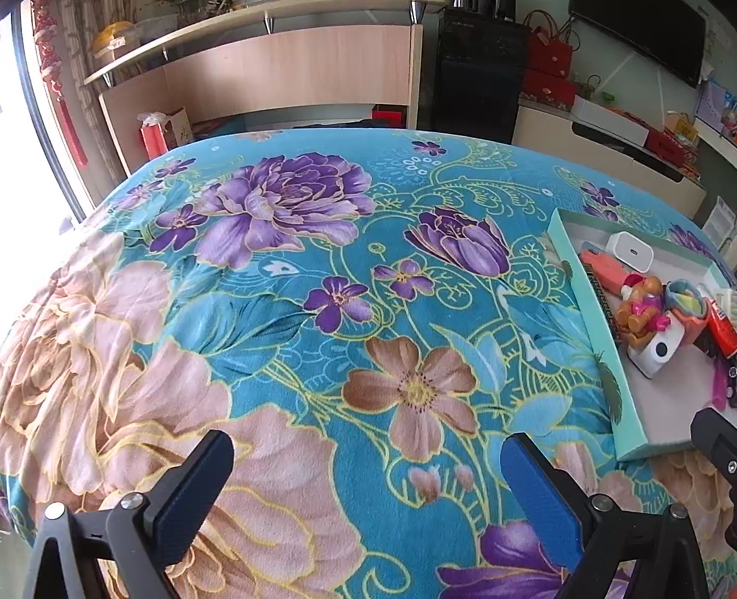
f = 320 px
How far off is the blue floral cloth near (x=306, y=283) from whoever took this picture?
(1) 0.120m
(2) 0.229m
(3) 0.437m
(2)
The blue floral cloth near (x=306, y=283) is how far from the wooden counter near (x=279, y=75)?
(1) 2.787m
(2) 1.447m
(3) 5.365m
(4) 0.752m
(2)
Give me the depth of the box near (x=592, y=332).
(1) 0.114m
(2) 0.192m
(2)
